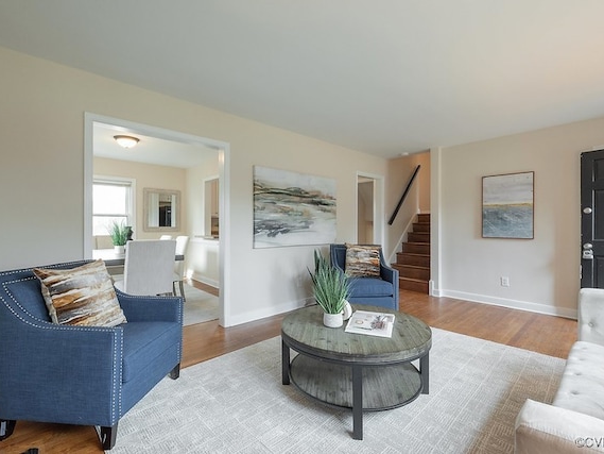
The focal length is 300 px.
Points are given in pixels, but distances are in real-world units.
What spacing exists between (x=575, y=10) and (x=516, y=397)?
7.58 feet

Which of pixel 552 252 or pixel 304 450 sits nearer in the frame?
pixel 304 450

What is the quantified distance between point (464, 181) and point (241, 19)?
12.8ft

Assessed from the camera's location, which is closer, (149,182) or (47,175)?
(47,175)

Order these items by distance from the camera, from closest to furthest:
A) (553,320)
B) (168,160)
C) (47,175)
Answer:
1. (47,175)
2. (553,320)
3. (168,160)

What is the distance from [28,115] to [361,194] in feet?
20.2

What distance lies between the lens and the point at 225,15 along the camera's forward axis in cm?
175

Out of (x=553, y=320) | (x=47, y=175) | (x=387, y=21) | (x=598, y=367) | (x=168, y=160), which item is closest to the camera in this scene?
(x=598, y=367)

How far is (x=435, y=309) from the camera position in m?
3.93

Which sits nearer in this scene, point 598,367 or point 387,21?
point 598,367

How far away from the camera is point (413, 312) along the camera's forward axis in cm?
384

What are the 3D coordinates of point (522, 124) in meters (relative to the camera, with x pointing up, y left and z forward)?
(1.23, -2.67, 3.66)

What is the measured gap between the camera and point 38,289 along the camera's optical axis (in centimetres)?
170

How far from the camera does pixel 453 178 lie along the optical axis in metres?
4.60

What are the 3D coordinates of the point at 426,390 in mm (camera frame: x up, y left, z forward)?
(-1048, -796, 1936)

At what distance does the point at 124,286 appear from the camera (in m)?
3.22

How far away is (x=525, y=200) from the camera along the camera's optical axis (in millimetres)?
3951

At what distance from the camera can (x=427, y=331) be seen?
1.93 m

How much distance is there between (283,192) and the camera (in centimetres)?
381

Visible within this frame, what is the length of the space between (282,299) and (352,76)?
2.66m

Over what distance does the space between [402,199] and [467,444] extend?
4.67 m

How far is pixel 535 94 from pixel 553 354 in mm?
2316

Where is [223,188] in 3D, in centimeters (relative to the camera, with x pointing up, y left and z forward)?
(42, 86, 327)
